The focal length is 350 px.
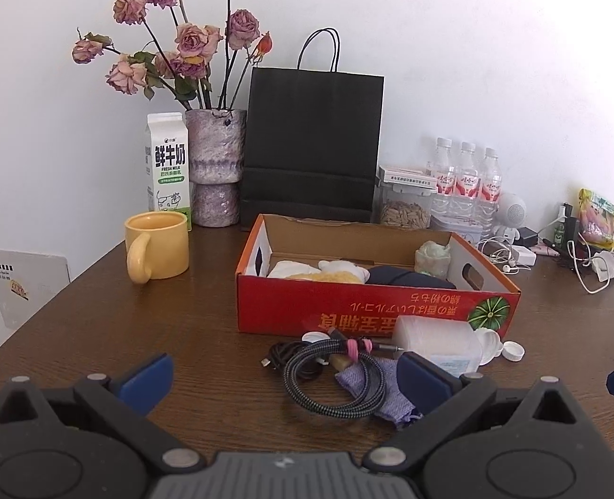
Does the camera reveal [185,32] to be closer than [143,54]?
Yes

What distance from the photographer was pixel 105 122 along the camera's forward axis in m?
0.729

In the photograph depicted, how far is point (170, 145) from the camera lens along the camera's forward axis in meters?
0.596

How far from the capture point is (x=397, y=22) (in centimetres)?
65.0

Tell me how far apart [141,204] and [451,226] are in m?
0.713

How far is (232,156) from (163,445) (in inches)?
25.57

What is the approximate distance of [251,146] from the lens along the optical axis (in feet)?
2.142

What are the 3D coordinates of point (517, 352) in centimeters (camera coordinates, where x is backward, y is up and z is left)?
(-35.4, -11.8, -25.3)

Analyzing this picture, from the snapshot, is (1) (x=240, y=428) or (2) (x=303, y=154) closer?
(1) (x=240, y=428)

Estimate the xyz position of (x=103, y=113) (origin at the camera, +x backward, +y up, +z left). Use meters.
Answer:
(-0.721, 0.346, 0.497)

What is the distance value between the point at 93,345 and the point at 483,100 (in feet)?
2.882

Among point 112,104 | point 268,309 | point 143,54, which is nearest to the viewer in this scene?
point 268,309

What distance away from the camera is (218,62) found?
677mm

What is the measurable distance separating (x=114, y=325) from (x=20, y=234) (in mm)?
825

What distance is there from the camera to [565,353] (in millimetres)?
365

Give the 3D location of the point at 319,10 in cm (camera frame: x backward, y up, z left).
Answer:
(-64.5, 52.5, -3.6)

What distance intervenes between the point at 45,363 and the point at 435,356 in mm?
390

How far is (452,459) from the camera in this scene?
5.5cm

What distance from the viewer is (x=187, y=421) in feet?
0.813

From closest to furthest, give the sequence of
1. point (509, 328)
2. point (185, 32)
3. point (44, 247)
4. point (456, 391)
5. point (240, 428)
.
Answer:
1. point (456, 391)
2. point (240, 428)
3. point (509, 328)
4. point (185, 32)
5. point (44, 247)

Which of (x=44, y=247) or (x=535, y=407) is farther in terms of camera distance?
(x=44, y=247)

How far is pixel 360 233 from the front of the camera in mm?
569

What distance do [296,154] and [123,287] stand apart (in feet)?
1.291
